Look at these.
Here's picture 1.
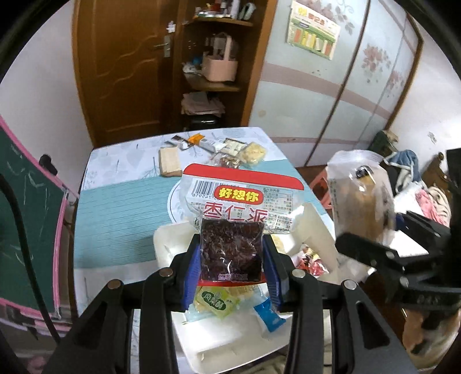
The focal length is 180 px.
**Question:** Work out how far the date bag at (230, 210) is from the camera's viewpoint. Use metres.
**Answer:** About 0.110 meters

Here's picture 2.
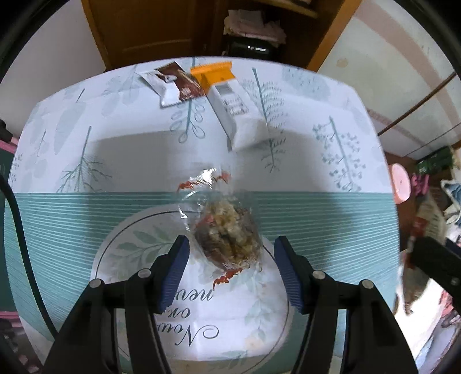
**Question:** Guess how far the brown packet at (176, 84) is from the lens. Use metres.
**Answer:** About 0.162 meters

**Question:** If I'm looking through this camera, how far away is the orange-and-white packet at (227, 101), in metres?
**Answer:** About 0.151 meters

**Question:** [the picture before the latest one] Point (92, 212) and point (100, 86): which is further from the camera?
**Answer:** Point (100, 86)

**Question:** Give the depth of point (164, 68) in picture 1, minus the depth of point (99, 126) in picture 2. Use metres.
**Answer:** 0.930 meters

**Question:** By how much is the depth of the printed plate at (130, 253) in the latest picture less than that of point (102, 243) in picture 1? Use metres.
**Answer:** 0.174 meters

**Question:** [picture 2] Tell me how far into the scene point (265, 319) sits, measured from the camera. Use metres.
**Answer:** About 0.133 meters

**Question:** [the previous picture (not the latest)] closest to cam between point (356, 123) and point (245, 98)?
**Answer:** Point (245, 98)

